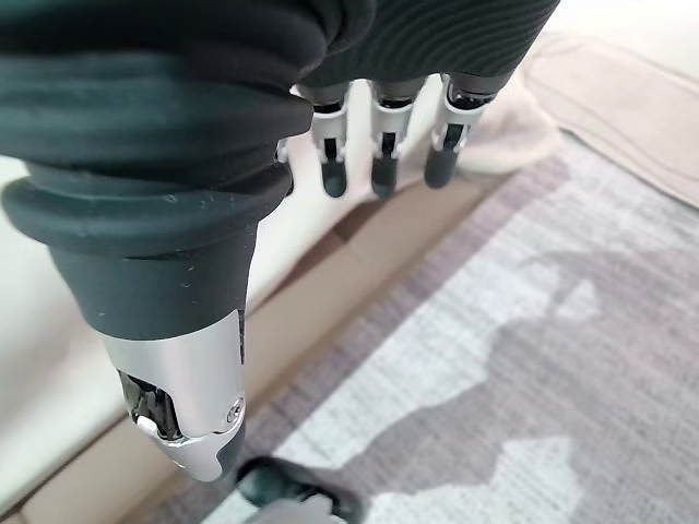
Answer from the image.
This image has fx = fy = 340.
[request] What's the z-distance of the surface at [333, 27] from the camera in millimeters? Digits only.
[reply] 63
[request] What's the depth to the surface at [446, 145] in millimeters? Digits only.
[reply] 159
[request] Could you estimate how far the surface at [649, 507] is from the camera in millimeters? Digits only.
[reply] 518
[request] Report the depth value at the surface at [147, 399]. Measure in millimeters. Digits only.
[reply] 61
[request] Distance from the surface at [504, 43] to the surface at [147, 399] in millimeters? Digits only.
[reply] 117
